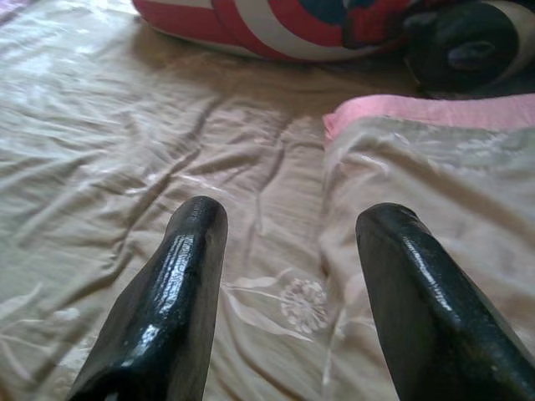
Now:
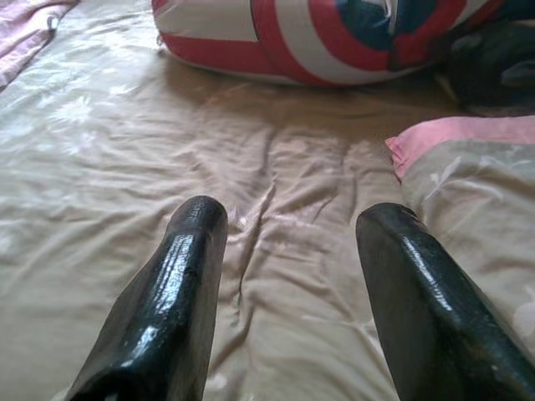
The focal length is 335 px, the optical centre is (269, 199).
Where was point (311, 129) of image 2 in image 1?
[257, 101]
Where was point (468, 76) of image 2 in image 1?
[421, 56]
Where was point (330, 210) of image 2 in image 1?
[243, 177]
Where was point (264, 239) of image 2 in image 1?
[165, 195]
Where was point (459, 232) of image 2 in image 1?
[343, 205]
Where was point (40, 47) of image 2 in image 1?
[24, 4]
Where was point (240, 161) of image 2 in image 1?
[173, 124]
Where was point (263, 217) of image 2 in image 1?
[173, 176]
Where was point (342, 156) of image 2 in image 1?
[279, 129]
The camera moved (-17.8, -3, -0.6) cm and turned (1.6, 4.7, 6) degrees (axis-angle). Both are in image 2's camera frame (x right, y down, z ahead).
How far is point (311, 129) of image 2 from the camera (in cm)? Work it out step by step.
Same point in image 1: (257, 101)
Lens distortion: small
Corrected for the turn = (257, 101) rotated by (-1.6, -4.7, -6) degrees = (220, 114)
Shift in x = 220 - 311 = -91 px
Pixels from centre = 220 - 269 = -49 px
Depth = (focal length × move right - pixels from centre × move ahead) / shift = (335 × (-17.8) - (-49) × (-0.6)) / (-91) = (-5963 - 29.4) / (-91) = -5992.4 / (-91) = 65.9 cm
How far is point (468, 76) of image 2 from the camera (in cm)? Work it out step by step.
Same point in image 1: (421, 56)
Lens distortion: small
Corrected for the turn = (421, 56) rotated by (-1.6, -4.7, -6) degrees = (373, 58)
Shift in x = 373 - 468 = -95 px
Pixels from centre = 373 - 269 = 104 px
Depth = (focal length × move right - pixels from centre × move ahead) / shift = (335 × (-17.8) - 104 × (-0.6)) / (-95) = (-5963 - (-62.4)) / (-95) = -5900.6 / (-95) = 62.1 cm
